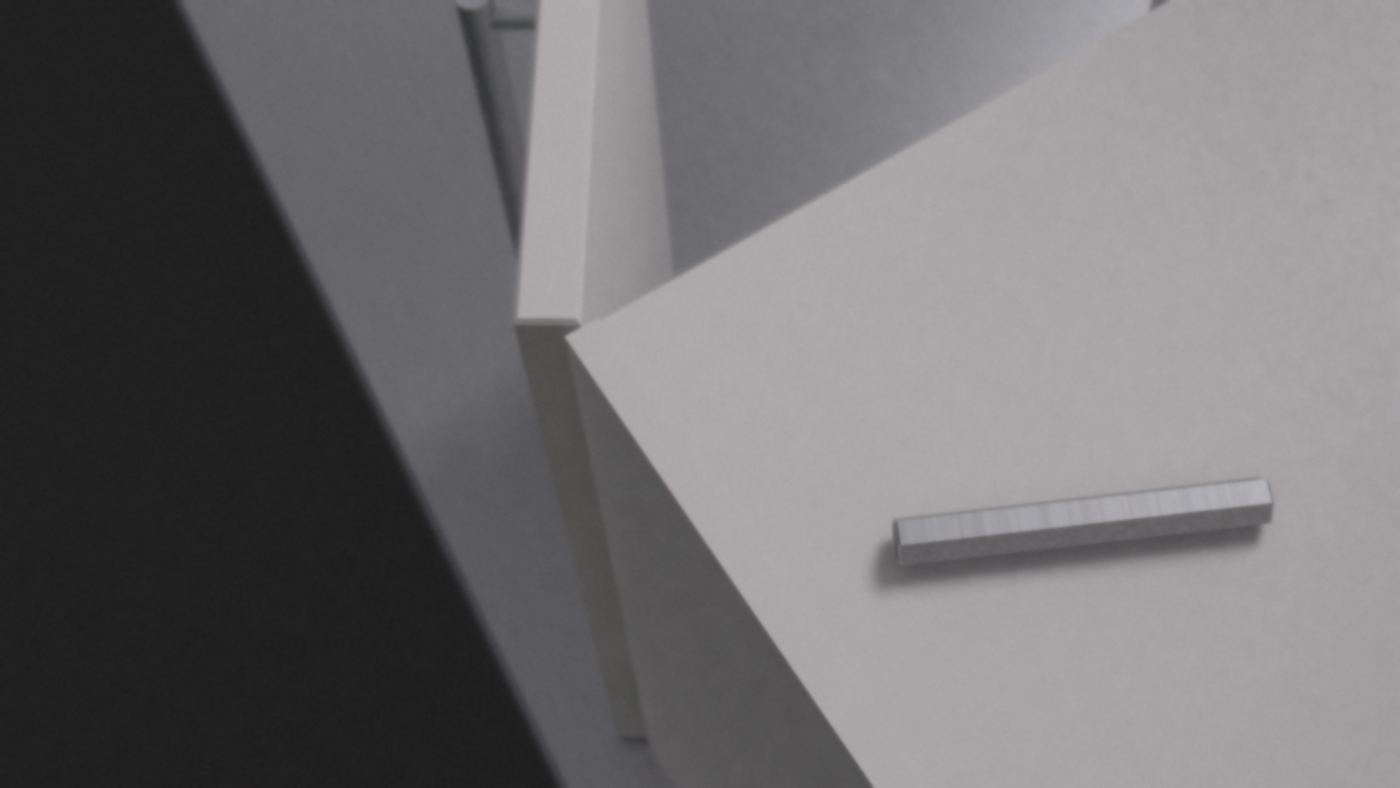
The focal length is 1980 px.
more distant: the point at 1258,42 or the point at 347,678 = point at 347,678
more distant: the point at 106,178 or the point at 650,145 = point at 106,178
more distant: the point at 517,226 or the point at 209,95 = point at 209,95
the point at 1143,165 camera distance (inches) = 16.4
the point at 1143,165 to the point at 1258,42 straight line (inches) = 1.6
